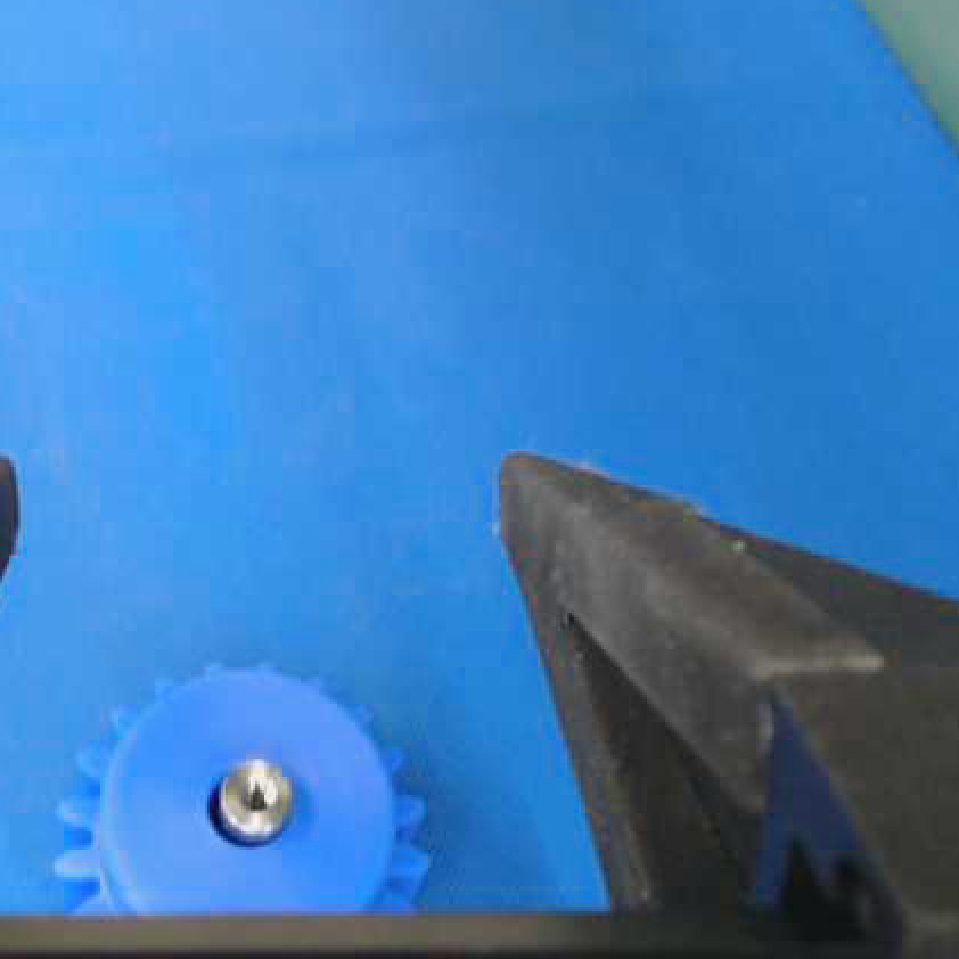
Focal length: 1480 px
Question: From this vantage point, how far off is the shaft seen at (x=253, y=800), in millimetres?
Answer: 239 mm

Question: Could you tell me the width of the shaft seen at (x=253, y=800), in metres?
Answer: 0.012 m

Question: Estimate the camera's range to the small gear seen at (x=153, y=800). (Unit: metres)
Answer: 0.239 m

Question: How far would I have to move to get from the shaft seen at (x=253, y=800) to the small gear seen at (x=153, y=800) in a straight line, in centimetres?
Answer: 1.6 cm

